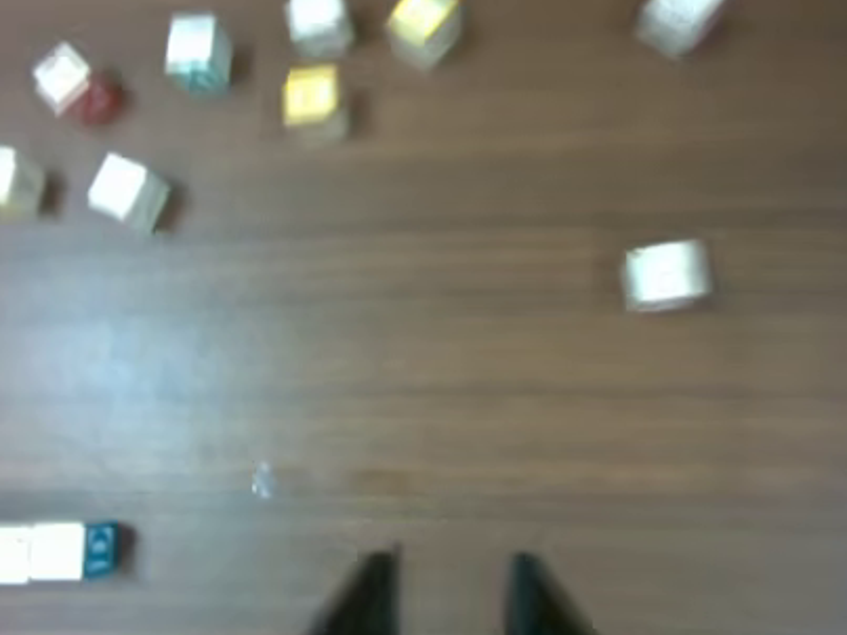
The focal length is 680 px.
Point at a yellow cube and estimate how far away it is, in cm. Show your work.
Position in the image: (427, 15)
Endpoints: (396, 6), (457, 40)
Apparent span = √((457 − 396)² + (40 − 6)²) = 70 px
True span ≈ 4.4 cm
Depth = focal length × true span / apparent span = 680 × 4.4 / 70 = 42.7 cm
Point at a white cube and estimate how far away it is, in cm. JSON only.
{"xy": [679, 11], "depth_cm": 40.6}
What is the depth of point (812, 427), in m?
0.377
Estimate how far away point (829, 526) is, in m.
0.365
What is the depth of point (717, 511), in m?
0.372
